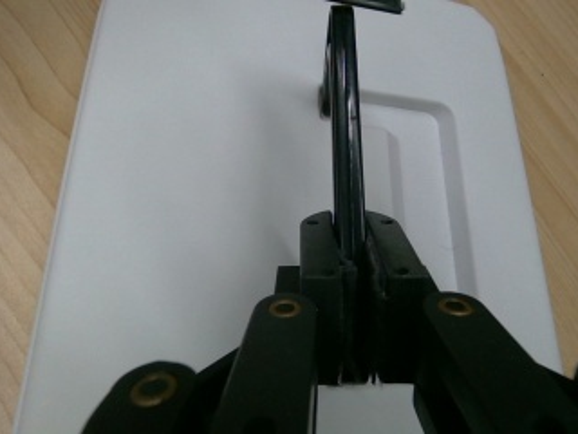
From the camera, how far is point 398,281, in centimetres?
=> 7.5 cm
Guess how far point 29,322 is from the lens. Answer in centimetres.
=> 14.0 cm
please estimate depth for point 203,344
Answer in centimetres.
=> 12.1 cm
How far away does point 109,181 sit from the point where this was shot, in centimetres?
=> 13.0 cm
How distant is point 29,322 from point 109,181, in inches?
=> 2.3 in
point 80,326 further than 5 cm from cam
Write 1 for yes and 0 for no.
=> 1
